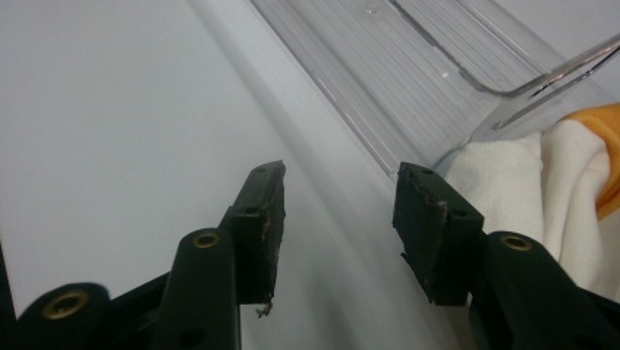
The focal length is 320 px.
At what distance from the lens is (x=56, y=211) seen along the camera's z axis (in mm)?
145

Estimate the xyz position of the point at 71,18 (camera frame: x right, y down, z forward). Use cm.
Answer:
(-15.3, -10.0, 20.1)

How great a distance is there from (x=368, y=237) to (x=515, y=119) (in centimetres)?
13.2

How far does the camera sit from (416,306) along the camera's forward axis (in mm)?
145

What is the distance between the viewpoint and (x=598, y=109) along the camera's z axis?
5.39 inches

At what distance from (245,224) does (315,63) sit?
15.7 centimetres

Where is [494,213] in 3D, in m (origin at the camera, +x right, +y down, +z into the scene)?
(0.068, 0.014, 0.117)

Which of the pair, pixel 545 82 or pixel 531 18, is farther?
pixel 531 18

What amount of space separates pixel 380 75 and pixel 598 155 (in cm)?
12.1

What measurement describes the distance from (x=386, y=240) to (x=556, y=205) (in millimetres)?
70

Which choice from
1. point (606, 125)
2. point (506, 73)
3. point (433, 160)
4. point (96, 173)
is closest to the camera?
point (606, 125)

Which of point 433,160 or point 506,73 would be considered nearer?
point 433,160

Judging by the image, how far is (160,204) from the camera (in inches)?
6.01

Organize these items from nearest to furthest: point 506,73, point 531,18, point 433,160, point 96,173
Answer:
point 96,173 < point 433,160 < point 506,73 < point 531,18

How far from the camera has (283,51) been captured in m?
0.208

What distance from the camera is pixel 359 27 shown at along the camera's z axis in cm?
22.7

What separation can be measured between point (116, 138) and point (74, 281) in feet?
0.238

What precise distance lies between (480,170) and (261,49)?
15.1 cm

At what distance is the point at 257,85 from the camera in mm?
193

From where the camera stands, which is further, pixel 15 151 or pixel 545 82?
pixel 545 82

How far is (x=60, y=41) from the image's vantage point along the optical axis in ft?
0.628

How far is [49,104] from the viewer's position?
17.1 cm

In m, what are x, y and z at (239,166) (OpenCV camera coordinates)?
(-0.037, -0.005, 0.167)
